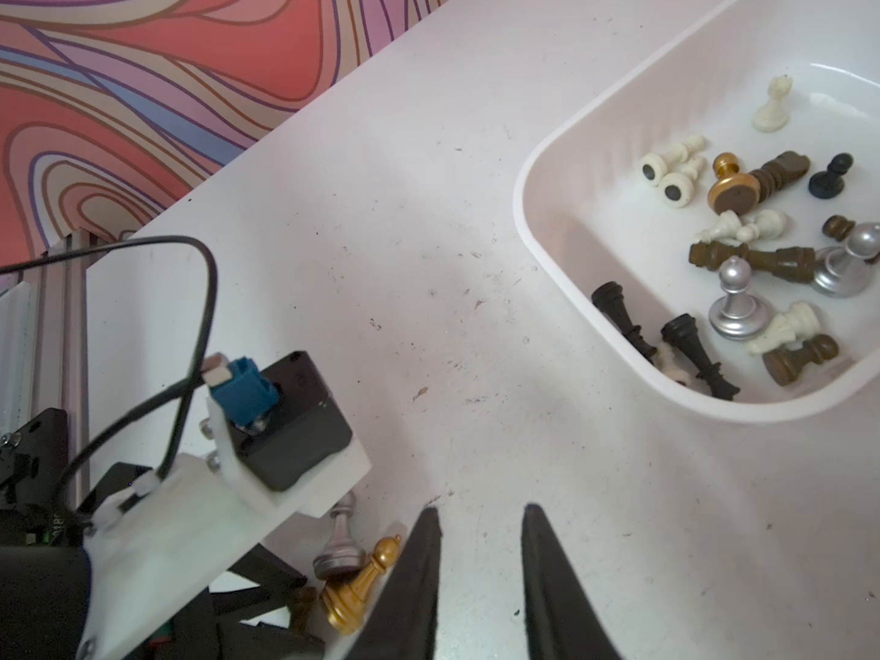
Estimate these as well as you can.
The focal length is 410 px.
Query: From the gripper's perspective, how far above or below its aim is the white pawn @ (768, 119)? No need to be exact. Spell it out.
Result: Six centimetres up
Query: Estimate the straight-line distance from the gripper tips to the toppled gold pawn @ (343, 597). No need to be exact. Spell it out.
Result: Sixteen centimetres
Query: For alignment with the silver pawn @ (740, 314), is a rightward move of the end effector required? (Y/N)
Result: Y
